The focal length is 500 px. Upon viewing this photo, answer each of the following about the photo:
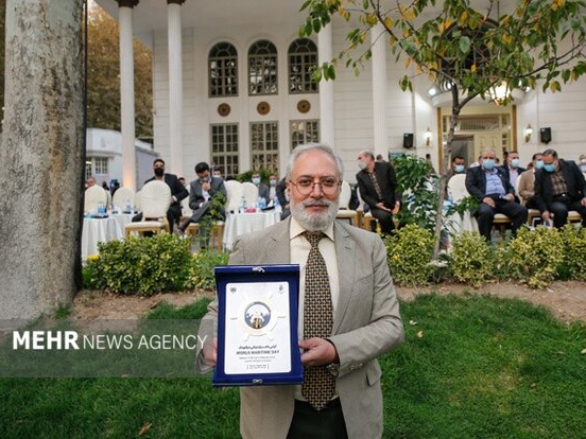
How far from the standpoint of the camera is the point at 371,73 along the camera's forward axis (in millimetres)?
20093

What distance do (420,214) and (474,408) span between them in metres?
3.53

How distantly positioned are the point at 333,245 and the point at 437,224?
4491 millimetres

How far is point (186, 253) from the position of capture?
18.4 ft

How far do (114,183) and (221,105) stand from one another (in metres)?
6.60

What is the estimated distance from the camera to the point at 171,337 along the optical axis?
2655 millimetres

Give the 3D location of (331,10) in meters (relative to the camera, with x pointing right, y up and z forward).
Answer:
(0.39, 2.10, 5.05)

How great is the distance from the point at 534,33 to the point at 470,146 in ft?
51.1

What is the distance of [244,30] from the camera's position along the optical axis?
2092 cm

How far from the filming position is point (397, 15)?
17779 mm

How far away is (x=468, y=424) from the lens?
10.4 feet

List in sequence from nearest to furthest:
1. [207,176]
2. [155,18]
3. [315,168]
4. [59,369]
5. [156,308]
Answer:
[315,168] < [59,369] < [156,308] < [207,176] < [155,18]

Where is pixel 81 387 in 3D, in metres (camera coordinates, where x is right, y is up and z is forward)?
(-1.53, -1.22, 3.70)

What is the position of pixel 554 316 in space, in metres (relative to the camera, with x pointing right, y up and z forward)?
(2.40, -0.89, 4.56)

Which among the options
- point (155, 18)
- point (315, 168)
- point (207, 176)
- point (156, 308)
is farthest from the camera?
point (155, 18)

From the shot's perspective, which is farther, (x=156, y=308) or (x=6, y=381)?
(x=156, y=308)

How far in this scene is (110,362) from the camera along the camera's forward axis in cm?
353

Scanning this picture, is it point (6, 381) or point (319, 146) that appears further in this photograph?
point (6, 381)

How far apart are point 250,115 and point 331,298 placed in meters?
19.9

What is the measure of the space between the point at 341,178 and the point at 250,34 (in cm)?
2059

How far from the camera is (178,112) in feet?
58.6

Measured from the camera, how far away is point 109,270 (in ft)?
17.3

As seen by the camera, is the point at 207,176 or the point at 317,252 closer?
the point at 317,252
